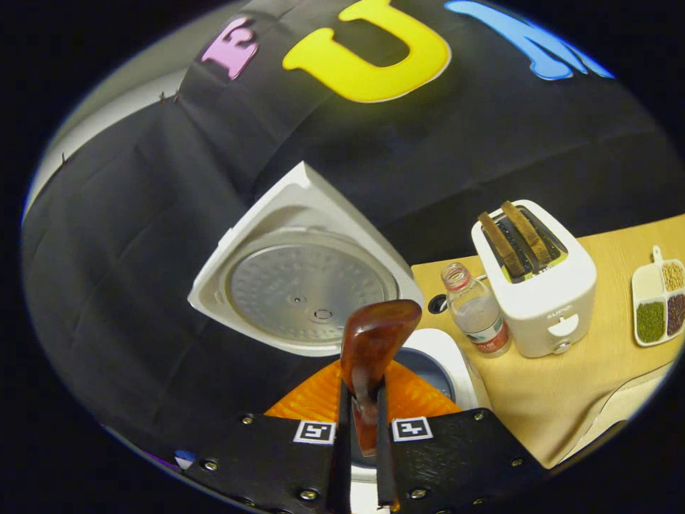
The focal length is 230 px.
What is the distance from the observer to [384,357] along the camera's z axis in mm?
89

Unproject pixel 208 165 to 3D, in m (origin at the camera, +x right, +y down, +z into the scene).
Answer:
(-0.431, -0.327, 0.586)

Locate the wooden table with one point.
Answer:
(586,371)

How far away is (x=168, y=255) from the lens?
56.5cm

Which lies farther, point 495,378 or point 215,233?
point 215,233

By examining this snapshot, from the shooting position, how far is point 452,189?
452mm

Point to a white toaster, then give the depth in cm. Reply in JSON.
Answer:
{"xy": [536, 286], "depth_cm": 18.0}

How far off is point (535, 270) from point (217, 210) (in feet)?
2.561

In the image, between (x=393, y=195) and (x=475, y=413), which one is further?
(x=393, y=195)

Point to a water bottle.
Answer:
(476,310)

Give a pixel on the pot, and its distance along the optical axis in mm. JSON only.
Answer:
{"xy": [433, 368], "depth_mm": 220}

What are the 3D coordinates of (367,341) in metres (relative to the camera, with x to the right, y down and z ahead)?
(0.009, 0.037, 0.083)

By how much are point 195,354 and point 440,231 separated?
33.79 inches

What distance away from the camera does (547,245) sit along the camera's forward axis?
0.193 meters

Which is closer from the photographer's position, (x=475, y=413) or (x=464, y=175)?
(x=475, y=413)

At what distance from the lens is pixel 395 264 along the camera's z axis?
0.191 m

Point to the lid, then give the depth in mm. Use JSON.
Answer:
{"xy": [301, 286], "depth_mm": 212}

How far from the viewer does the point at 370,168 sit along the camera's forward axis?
0.501m

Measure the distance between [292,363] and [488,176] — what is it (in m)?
0.924

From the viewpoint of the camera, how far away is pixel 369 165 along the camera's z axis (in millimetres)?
496

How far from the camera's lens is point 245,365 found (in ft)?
2.217

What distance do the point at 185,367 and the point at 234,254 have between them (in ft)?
2.255
